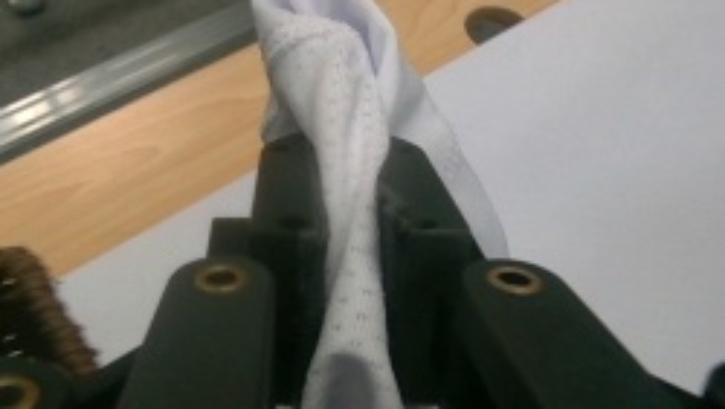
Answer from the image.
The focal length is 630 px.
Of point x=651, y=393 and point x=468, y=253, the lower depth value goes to point x=651, y=393.
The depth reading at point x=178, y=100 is 16 in.
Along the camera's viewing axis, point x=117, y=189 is 14 in out.
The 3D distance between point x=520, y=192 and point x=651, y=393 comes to 12 in.
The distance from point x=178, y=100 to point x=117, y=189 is 3 in.
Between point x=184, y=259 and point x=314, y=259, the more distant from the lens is point x=184, y=259.
